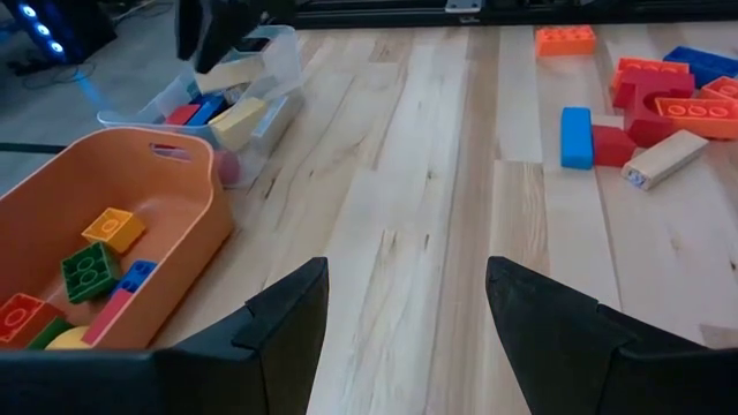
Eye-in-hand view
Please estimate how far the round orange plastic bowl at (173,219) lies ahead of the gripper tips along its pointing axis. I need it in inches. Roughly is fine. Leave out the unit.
9

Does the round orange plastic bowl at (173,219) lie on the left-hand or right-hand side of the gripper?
left

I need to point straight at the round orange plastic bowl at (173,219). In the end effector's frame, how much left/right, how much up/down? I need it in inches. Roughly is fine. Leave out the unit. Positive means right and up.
[-8, -3]

